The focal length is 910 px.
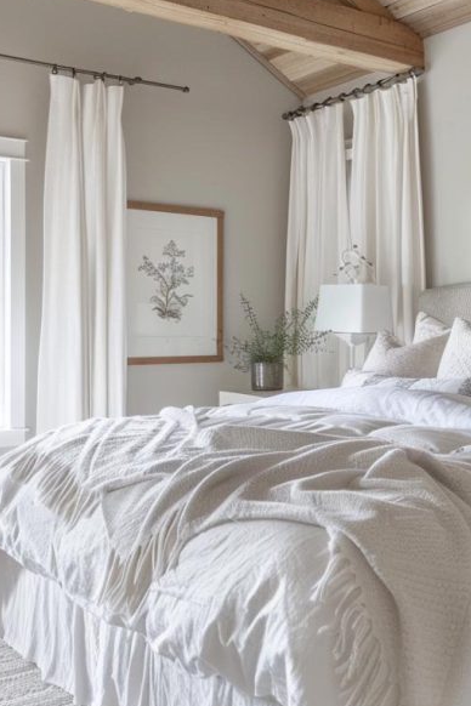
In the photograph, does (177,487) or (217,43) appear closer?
(177,487)

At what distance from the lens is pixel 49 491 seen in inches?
98.8

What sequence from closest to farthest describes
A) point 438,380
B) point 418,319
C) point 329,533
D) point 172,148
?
point 329,533 < point 438,380 < point 418,319 < point 172,148

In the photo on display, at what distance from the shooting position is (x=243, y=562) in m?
1.76

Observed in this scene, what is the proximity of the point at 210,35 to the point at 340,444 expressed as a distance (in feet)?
12.4

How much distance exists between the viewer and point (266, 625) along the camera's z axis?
1623mm

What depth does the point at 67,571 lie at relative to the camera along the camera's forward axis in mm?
2284

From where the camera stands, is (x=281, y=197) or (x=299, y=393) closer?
(x=299, y=393)

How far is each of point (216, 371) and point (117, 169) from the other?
4.40 feet

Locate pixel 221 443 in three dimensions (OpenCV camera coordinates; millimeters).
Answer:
(-35, 232, 2351)

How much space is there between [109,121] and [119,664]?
3247 mm

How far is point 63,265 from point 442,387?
241 centimetres

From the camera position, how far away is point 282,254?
5.62m

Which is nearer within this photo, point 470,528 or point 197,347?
point 470,528

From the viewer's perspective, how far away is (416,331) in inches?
157

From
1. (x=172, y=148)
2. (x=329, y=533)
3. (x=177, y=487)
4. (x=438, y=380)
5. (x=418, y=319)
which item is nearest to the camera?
(x=329, y=533)

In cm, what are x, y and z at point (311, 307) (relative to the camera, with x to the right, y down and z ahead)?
(44, -27, 524)

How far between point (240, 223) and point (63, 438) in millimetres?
2884

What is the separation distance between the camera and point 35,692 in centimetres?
261

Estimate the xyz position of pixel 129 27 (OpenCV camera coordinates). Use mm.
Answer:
(-589, -1810, 5002)

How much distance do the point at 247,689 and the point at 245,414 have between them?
152 centimetres

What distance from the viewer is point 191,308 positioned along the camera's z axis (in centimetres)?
526

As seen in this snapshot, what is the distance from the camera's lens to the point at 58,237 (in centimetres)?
469
